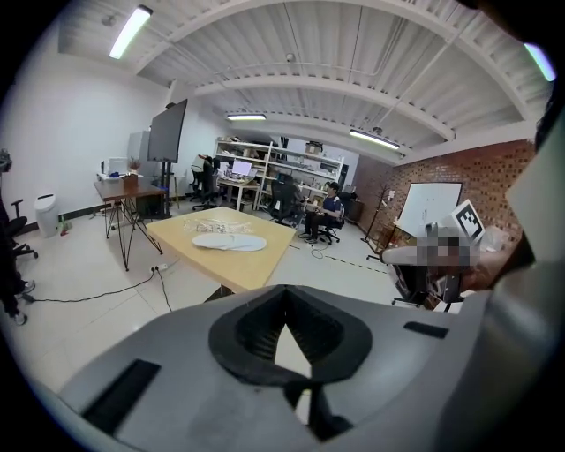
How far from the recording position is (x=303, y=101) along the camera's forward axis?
7.897ft

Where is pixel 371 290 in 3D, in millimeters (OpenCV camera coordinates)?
(1240, 982, 1581)

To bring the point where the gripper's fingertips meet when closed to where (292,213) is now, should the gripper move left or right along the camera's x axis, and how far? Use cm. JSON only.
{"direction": "right", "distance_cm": 16.6}

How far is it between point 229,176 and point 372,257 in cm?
404.3

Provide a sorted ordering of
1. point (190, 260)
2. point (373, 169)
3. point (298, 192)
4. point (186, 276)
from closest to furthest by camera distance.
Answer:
point (190, 260)
point (186, 276)
point (298, 192)
point (373, 169)

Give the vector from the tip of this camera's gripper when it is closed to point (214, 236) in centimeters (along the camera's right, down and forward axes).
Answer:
(-30.8, 1.1, 42.2)

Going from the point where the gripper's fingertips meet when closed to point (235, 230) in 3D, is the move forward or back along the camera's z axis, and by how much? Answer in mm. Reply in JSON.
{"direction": "forward", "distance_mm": 566}

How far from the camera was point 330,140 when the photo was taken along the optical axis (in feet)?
11.29

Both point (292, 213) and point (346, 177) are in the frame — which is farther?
point (346, 177)

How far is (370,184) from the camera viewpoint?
4.97m

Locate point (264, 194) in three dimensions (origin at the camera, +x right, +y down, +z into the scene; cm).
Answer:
(-60.5, -82.1, 403.3)

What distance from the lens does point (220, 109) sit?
3.22 m

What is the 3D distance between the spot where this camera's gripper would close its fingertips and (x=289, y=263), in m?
1.83

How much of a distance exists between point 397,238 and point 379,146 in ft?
9.11

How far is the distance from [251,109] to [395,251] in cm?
463.4

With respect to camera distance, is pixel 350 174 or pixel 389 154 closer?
pixel 389 154

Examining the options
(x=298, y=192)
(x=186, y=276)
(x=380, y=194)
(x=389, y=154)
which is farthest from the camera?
(x=380, y=194)

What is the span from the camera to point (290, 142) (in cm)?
573.3

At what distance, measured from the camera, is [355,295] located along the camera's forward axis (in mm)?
1452

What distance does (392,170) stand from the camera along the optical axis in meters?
3.44

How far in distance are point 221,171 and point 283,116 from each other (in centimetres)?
239.0

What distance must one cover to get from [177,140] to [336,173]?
10.488 ft

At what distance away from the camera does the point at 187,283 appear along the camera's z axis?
3.465 ft

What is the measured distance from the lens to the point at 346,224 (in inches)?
201.83

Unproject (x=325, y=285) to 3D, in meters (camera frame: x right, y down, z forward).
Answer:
(0.520, 0.813, 1.549)

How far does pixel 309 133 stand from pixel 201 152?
3.21 metres

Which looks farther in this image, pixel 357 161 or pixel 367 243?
pixel 357 161
